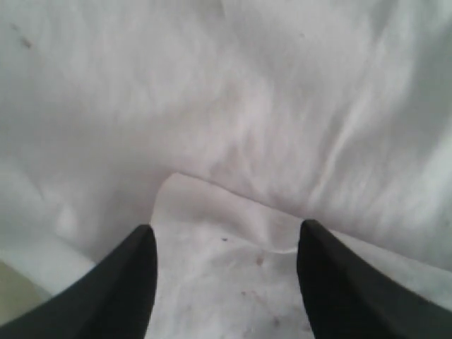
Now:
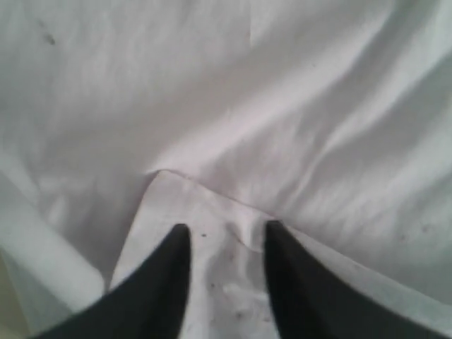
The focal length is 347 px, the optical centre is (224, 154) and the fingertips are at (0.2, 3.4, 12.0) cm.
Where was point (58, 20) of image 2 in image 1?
[29, 23]
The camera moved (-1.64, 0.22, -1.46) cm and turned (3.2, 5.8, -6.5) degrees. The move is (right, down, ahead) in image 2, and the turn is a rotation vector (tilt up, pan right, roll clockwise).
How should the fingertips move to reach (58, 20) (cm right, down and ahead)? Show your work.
In image 1: (29, 23)
Lens distortion: small
Corrected for the turn = (29, 23) rotated by (-3.2, -5.8, 6.5) degrees = (1, 13)
Shift in x = 1 - 58 = -57 px
Pixels from centre = 1 - 224 = -223 px
Depth = (focal length × move right - pixels from centre × move ahead) / shift = (347 × (-1.64) - (-223) × (-1.46)) / (-57) = (-569.08 - 325.58) / (-57) = -894.66 / (-57) = 15.7 cm
Right of the camera = (x - centre x) × depth / focal length = (58 - 224) × 15.7 / 347 = -7.5 cm
Down from the camera = (y - centre y) × depth / focal length = (20 - 154) × 15.7 / 347 = -6.1 cm
Offset = (right, down, depth) - fingertips = (-7.5, -6.1, 15.7) - (0.2, 3.4, 12.0) = (-7.7, -9.5, 3.7) cm
Between the fingers? no
